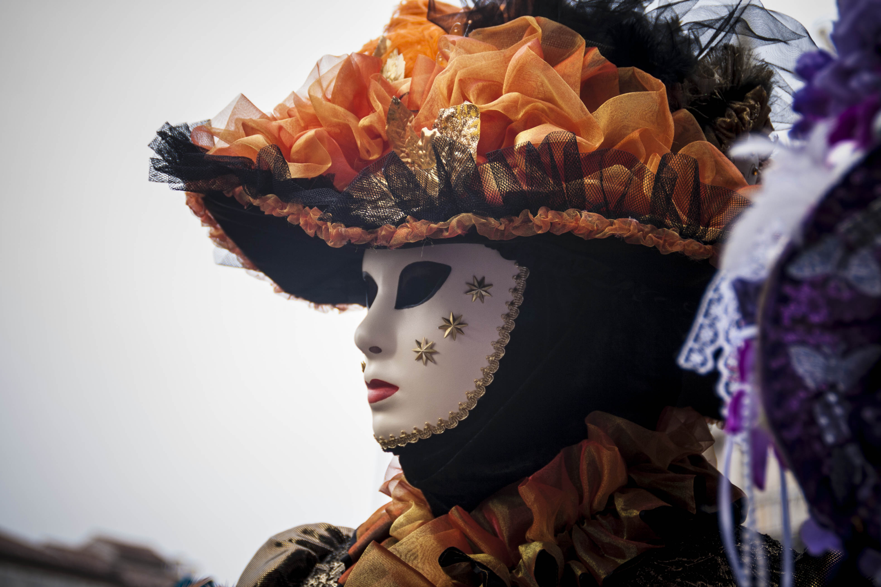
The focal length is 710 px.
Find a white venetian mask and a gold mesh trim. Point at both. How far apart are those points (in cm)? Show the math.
White venetian mask: at (417, 337), depth ~ 63.4 cm
Gold mesh trim: at (478, 382), depth ~ 62.6 cm
Gap across the image ~ 6.7 cm
Depth gap = 63.4 - 62.6 = 0.8 cm
Total distance = sqrt(gap across the image**2 + depth gap**2) = sqrt(6.7**2 + 0.8**2) = 6.7 cm
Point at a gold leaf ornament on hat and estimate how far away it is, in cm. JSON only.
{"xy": [423, 141], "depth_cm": 56.7}
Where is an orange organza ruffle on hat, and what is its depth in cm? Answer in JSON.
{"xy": [460, 227], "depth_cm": 54.5}
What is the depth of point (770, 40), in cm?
66.3
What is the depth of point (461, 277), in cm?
63.8
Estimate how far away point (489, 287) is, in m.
0.634
